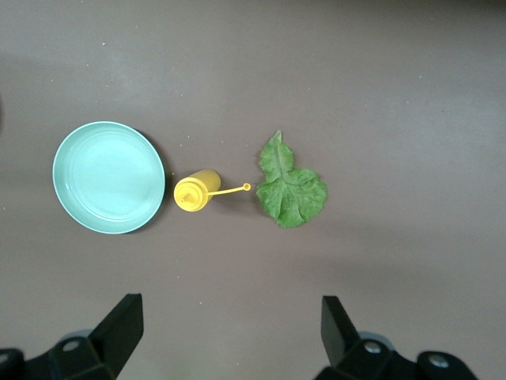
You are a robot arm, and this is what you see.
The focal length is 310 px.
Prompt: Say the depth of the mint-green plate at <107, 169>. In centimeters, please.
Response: 54.8 centimeters

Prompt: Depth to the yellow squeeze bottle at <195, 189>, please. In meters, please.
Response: 0.403 meters

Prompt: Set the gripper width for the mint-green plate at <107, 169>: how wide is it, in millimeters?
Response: 195 millimeters

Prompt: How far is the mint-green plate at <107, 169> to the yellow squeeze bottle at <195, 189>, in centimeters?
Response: 23.9 centimeters

